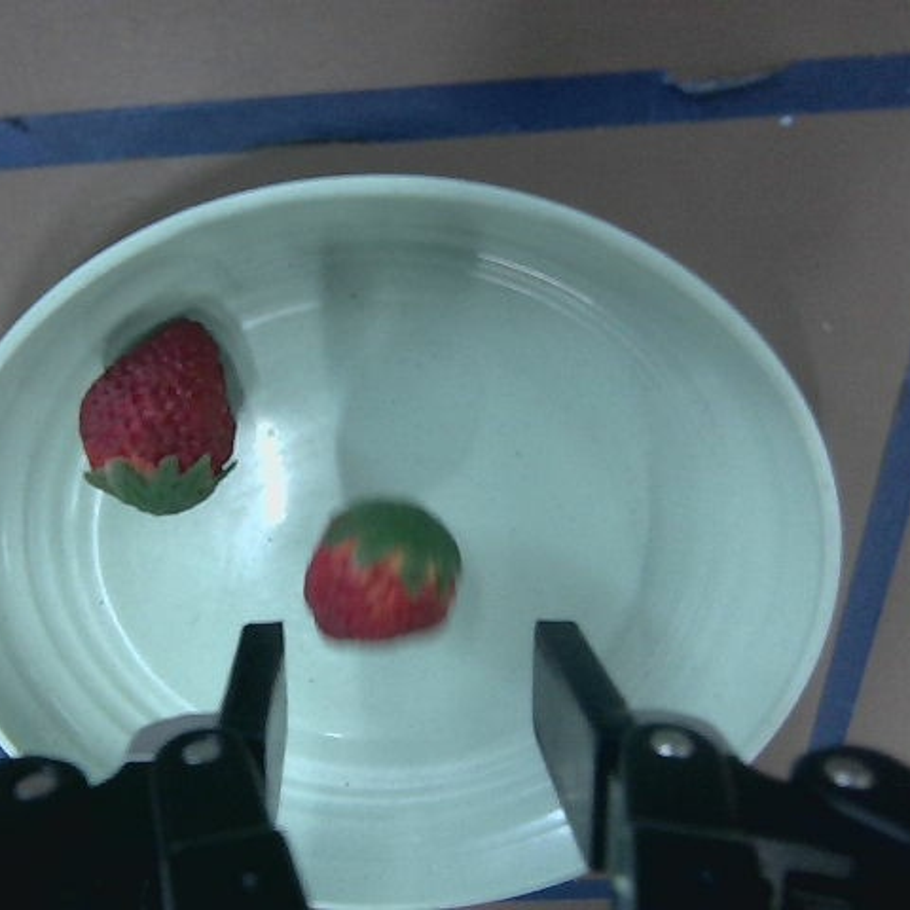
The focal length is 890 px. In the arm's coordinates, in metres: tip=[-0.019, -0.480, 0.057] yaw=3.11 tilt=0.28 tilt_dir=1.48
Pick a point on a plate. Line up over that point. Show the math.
Plate: at (467, 349)
Where the gripper would land: (407, 537)
Gap right in the picture ≈ 0.013 m
Gap up in the picture ≈ 0.040 m
Picture right, in the arm's axes = (cos(yaw), sin(yaw)) = (cos(3.11), sin(3.11)) = (-1.000, 0.032)
Picture up, in the arm's axes = (-sin(yaw), cos(yaw)) = (-0.032, -1.000)
Move = gap right * picture right + gap up * picture up = 0.013 * (-1.000, 0.032) + 0.040 * (-0.032, -1.000) = (-0.014, -0.040) m
New position = tip + move = (-0.019, -0.480) + (-0.014, -0.040) = (-0.033, -0.520) m
Distance to move = sqrt((-0.014)^2 + (-0.040)^2) = 0.042 m
Lined up to begin with (within 0.02 m)? 0.042 >= 0.02, so no
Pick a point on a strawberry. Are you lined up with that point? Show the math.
Strawberry: at (158, 427)
Where the gripper would land: (407, 537)
Gap right in the picture ≈ -0.047 m
Gap up in the picture ≈ 0.037 m
Picture right, in the arm's axes = (cos(yaw), sin(yaw)) = (cos(3.11), sin(3.11)) = (-1.000, 0.032)
Picture up, in the arm's axes = (-sin(yaw), cos(yaw)) = (-0.032, -1.000)
Move = gap right * picture right + gap up * picture up = -0.047 * (-1.000, 0.032) + 0.037 * (-0.032, -1.000) = (0.046, -0.039) m
New position = tip + move = (-0.019, -0.480) + (0.046, -0.039) = (0.027, -0.519) m
Distance to move = sqrt(0.046^2 + (-0.039)^2) = 0.060 m
Lined up (within 0.02 m)? 0.060 >= 0.02, so no
